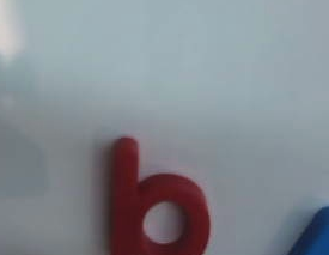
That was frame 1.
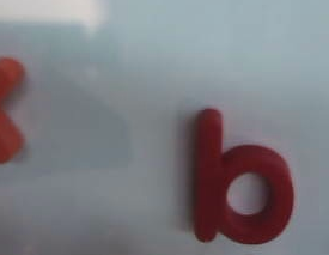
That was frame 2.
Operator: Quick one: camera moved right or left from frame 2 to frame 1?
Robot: right
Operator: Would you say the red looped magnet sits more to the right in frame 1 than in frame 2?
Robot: no
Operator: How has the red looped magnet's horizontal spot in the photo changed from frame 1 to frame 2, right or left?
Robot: right
